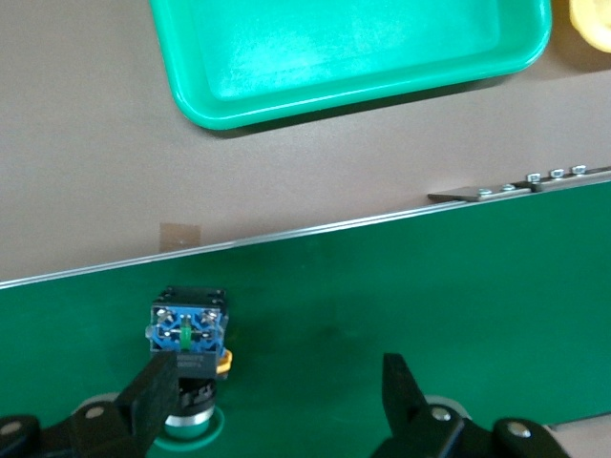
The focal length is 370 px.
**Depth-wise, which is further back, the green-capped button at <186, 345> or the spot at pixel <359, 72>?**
The spot at pixel <359, 72>, by depth.

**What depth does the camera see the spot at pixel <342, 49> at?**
It's about 25.8 centimeters away.

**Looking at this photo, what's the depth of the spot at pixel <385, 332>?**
Estimated at 21.6 centimeters.

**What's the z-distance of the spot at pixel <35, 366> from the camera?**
Roughly 20.6 centimeters.

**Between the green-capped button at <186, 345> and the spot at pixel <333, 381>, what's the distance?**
approx 9.4 centimeters

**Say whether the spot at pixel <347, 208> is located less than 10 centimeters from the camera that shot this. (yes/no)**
No.

